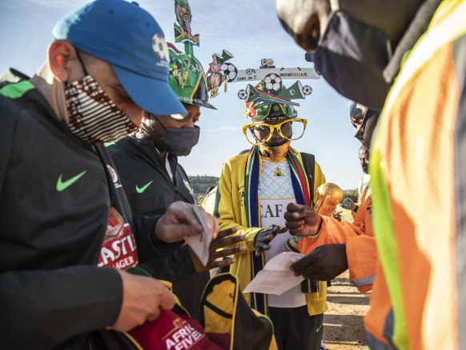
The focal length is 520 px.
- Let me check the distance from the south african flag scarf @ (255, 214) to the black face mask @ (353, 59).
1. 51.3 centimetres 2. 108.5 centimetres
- 2
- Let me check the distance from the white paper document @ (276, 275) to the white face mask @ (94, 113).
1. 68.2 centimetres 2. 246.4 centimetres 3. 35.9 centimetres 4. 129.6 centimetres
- 1
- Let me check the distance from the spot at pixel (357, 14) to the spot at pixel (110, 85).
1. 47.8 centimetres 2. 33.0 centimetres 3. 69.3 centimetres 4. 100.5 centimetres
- 1
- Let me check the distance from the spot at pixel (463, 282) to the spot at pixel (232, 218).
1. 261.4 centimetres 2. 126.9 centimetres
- 2
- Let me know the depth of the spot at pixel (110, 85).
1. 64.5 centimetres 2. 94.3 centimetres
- 2
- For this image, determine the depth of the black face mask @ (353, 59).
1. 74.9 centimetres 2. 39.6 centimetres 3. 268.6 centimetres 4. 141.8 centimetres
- 1
